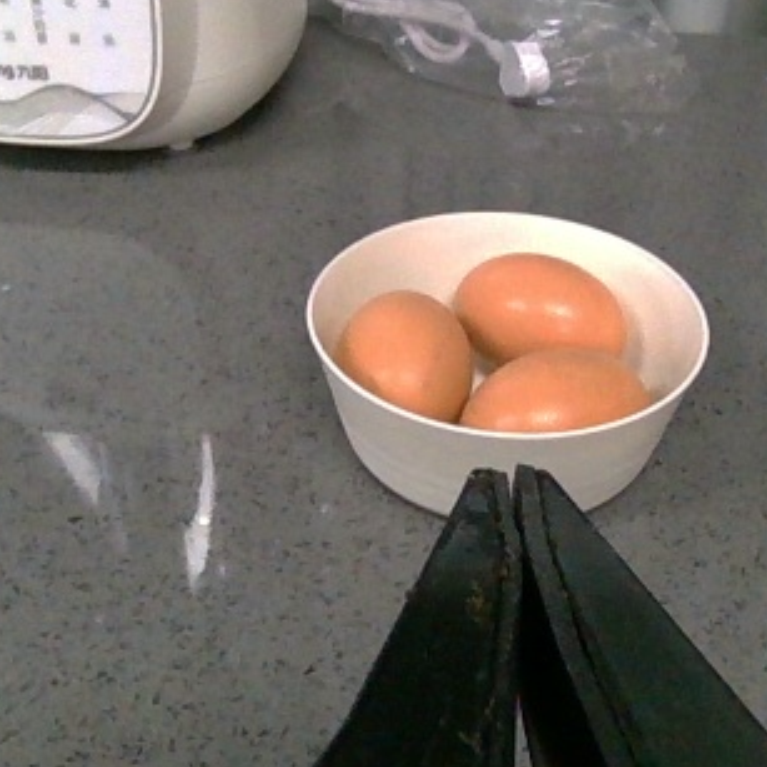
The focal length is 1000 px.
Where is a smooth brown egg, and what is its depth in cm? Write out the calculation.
Pixel: (405, 351)
Opposite edges: (349, 322), (470, 376)
Apparent span = √((470 − 349)² + (376 − 322)²) = 133 px
Real span ≈ 4.0 cm
Distance from the camera = focal length × real span ÷ apparent span = 1000 × 4.0 ÷ 133 = 30.1 cm
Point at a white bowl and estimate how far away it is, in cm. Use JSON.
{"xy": [420, 455], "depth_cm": 26.6}
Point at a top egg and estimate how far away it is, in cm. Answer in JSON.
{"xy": [520, 301], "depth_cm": 31.8}
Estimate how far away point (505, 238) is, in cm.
34.4
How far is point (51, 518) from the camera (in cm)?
28.6
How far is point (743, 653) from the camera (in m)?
0.249
